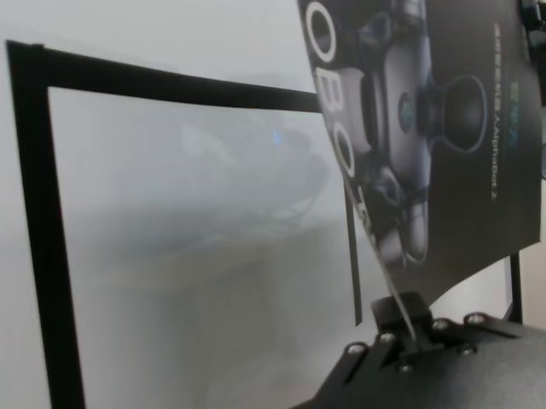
Estimate depth: the point at (10, 379). A rough figure will do.
193 millimeters

Which is the closer of the two, the point at (346, 265) or the point at (128, 310)?
the point at (128, 310)

The point at (64, 30) or the point at (313, 198), which one's closer?
the point at (64, 30)

How far is the point at (137, 215) from me, looking through this camera? A rough figure will do.
245 millimeters

Estimate depth: the point at (211, 145). A rough figure will do.
291 millimeters

If I drew a straight line from the point at (10, 379) to the point at (346, 265), how long would it be? A rough figure will do.
301 millimeters

